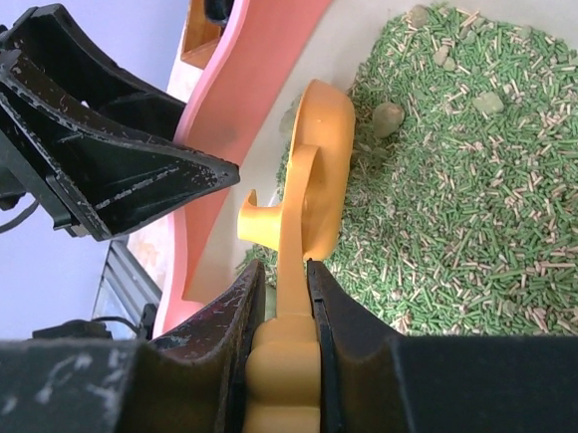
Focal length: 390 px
Prompt: how far away is point (x=576, y=113) from the camera in this shot
Response: 0.196 m

Prompt: between point (x=204, y=131) and point (x=59, y=123) which is further from camera
Response: point (x=204, y=131)

Prompt: Depth to point (x=55, y=63), please.
Response: 0.219 m

